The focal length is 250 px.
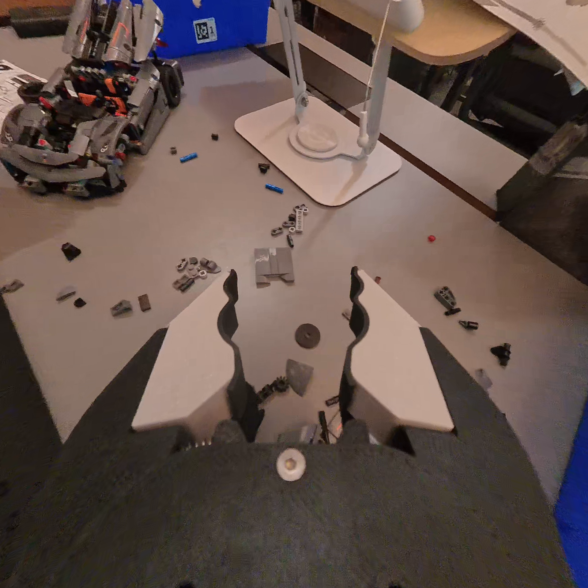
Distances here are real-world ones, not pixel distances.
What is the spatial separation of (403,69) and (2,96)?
1.952 metres

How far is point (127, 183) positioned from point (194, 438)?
350mm

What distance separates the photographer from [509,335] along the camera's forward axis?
0.836 feet

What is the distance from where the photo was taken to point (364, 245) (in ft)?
0.963

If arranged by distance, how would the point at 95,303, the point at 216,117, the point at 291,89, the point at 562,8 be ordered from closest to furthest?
the point at 562,8 → the point at 95,303 → the point at 216,117 → the point at 291,89

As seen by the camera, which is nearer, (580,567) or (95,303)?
(580,567)

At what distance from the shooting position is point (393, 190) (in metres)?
0.343

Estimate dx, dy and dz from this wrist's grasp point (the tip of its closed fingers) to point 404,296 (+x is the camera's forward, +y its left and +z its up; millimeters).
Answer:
(114, -119, -18)

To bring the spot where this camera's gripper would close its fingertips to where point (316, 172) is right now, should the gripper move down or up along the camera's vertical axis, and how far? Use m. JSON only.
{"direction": "up", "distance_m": 0.153}

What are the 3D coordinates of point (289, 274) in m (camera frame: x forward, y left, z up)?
(0.260, 0.004, 0.020)

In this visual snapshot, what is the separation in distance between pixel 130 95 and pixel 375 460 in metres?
0.439

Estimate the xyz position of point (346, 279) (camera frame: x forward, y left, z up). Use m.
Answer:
(0.270, -0.058, 0.016)

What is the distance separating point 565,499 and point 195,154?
50.6cm

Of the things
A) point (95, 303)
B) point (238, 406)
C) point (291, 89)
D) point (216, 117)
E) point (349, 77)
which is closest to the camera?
point (238, 406)

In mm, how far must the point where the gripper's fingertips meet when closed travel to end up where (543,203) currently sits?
323

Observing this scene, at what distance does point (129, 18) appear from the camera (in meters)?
0.319

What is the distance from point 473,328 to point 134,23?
21.89 inches

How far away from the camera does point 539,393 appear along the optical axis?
0.229m

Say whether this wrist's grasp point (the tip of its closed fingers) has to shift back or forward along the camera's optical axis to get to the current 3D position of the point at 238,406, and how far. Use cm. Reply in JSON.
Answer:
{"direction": "back", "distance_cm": 7.7}

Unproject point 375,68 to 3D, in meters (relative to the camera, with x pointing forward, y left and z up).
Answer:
(0.241, -0.080, 0.220)

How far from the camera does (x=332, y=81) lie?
46.5 centimetres

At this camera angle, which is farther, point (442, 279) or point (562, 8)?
point (442, 279)

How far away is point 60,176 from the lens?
0.874 ft

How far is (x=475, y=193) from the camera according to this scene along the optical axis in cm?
35.3

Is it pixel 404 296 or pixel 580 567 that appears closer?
pixel 580 567

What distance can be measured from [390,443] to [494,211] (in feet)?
1.318

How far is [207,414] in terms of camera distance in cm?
6.4
